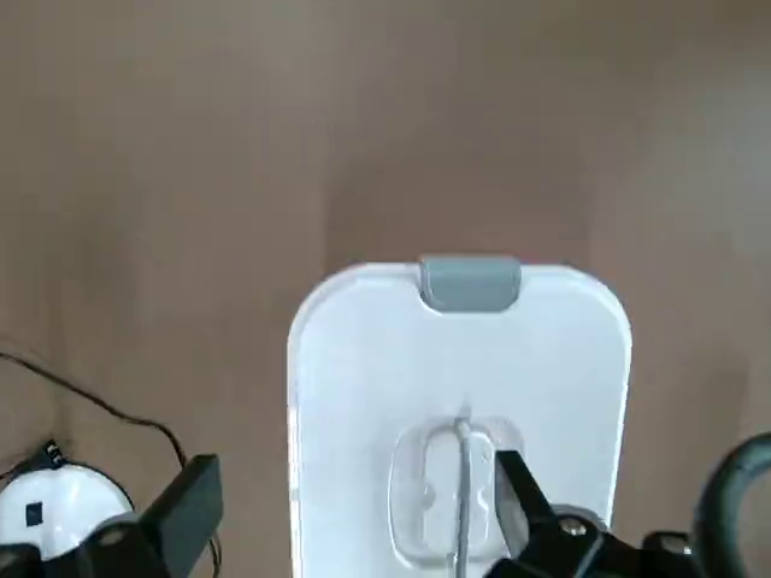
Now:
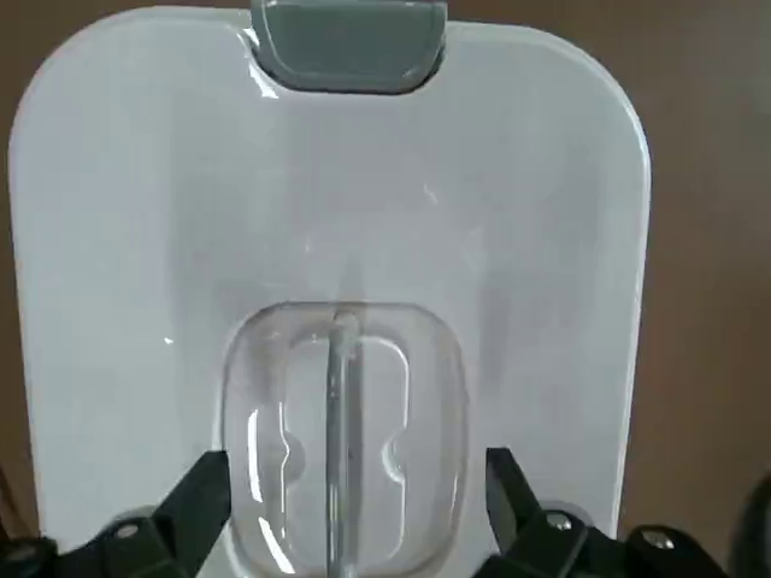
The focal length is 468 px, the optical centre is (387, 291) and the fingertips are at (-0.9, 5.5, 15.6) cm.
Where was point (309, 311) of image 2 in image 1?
[440, 420]
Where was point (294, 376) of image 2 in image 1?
[430, 453]
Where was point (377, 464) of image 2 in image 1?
[475, 499]
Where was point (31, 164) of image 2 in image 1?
[306, 355]
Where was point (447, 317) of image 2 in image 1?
[516, 421]
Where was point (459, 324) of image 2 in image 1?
[523, 424]
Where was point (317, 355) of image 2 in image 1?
[445, 441]
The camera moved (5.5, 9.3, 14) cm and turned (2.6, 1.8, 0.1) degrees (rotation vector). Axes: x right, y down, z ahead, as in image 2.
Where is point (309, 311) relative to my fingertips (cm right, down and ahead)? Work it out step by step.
In image 1: (440, 420)
Lens distortion: small
Without the rotation = (440, 420) rotated by (-2.6, -1.8, -0.1) degrees = (426, 443)
Disparity in y = 443 - 311 = 132 px
Pixels from centre = 443 - 291 = 152 px
Depth = (focal length * move down - pixels from centre * move ahead) / disparity = (468 * 9.3 - 152 * 14) / 132 = (4352.4 - 2128) / 132 = 2224.4 / 132 = 16.9 cm
Right of the camera = (x - centre x) * depth / focal length = (309 - 387) * 16.9 / 468 = -2.8 cm
Down from the camera = (y - centre y) * depth / focal length = (311 - 291) * 16.9 / 468 = 0.7 cm
Offset = (right, down, depth) - fingertips = (-2.8, 0.7, 16.9) - (-0.9, 5.5, 15.6) = (-1.9, -4.8, 1.3) cm
Between the fingers? no
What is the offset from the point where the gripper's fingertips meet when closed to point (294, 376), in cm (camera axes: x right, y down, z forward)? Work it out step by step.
In image 1: (430, 453)
Lens distortion: small
Without the rotation = (430, 453) rotated by (-2.6, -1.8, -0.1) degrees = (416, 477)
Disparity in x = 416 - 294 = 122 px
Pixels from centre = 416 - 387 = 29 px
Depth = (focal length * move right - pixels from centre * move ahead) / disparity = (468 * 5.5 - 29 * 14) / 122 = (2574 - 406) / 122 = 2168 / 122 = 17.8 cm
Right of the camera = (x - centre x) * depth / focal length = (294 - 387) * 17.8 / 468 = -3.5 cm
Down from the camera = (y - centre y) * depth / focal length = (376 - 291) * 17.8 / 468 = 3.2 cm
Offset = (right, down, depth) - fingertips = (-3.5, 3.2, 17.8) - (-0.9, 5.5, 15.6) = (-2.6, -2.3, 2.2) cm
Between the fingers? no
